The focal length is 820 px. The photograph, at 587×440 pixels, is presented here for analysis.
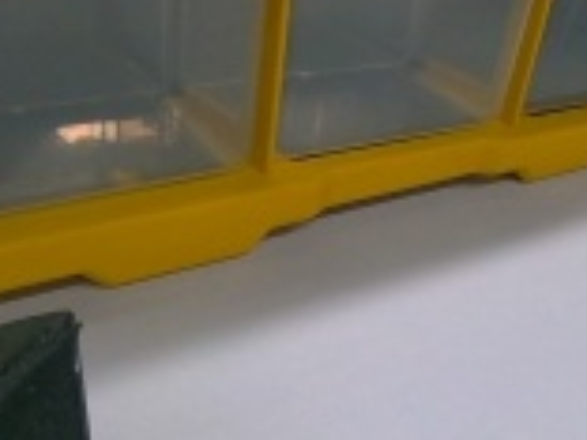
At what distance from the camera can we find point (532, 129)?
1.123 ft

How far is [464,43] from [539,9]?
35mm

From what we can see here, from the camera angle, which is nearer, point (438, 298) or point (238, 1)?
point (238, 1)

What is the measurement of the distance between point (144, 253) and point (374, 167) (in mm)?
92

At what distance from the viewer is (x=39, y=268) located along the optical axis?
23.8cm

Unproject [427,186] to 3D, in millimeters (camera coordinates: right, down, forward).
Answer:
(56, -14, 338)

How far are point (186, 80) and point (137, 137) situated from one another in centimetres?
2.2

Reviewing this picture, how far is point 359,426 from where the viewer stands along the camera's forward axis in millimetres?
217

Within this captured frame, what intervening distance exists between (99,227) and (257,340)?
0.183 feet

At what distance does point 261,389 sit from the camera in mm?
226

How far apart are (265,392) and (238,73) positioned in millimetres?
98

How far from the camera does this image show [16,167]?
0.231m

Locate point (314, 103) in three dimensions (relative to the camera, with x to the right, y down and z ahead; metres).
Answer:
(0.008, -0.039, 0.282)

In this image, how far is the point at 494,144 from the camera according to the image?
33.0 centimetres

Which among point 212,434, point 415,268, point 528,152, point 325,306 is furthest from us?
point 528,152

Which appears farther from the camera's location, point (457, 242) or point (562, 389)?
point (457, 242)

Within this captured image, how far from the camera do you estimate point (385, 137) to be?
31.0cm

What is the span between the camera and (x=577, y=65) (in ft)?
1.174

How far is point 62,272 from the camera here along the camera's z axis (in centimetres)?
24.3

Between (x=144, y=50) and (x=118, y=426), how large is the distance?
0.102 metres

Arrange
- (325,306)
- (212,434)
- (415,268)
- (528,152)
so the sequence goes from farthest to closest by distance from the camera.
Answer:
1. (528,152)
2. (415,268)
3. (325,306)
4. (212,434)

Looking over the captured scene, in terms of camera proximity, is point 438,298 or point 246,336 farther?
point 438,298

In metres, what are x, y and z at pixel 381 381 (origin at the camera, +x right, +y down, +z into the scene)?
(0.026, 0.047, 0.234)
